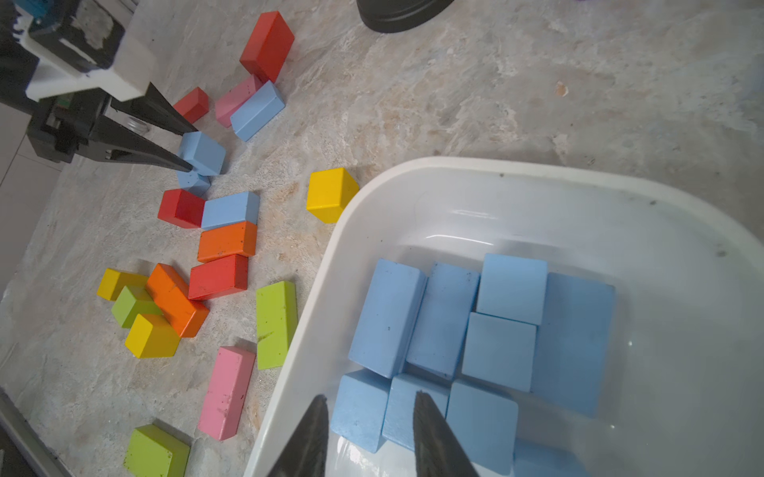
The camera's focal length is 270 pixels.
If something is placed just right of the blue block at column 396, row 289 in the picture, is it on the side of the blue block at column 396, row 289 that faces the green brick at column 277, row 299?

no

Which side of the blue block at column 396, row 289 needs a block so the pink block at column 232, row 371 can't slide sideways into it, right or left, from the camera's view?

left

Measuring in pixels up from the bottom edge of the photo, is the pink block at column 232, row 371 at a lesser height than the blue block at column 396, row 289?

yes

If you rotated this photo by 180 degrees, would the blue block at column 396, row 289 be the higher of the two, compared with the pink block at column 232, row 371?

no

